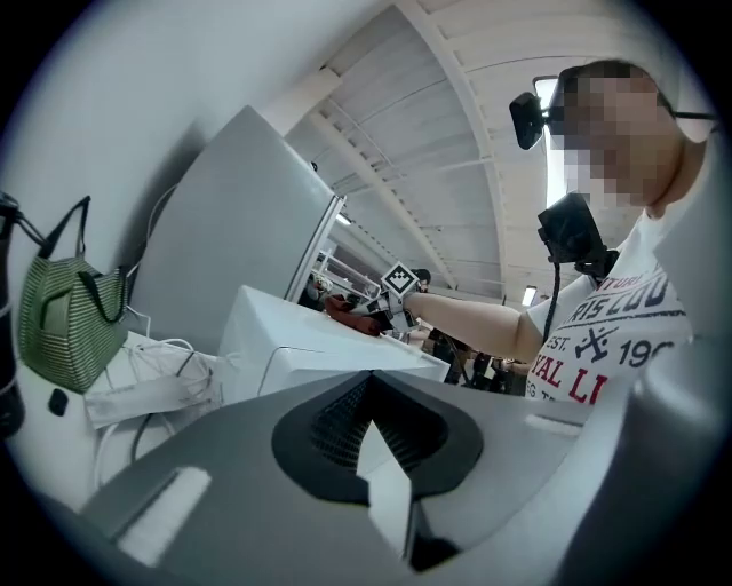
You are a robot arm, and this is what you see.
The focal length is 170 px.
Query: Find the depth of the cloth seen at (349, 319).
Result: 42.5 centimetres
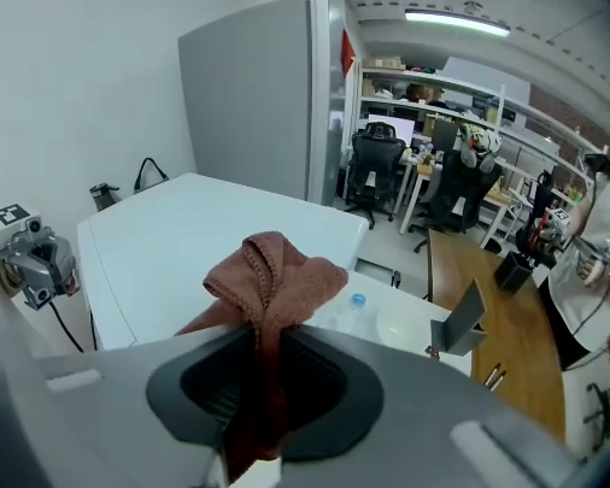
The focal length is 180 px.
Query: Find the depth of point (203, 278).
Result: 15.7 centimetres
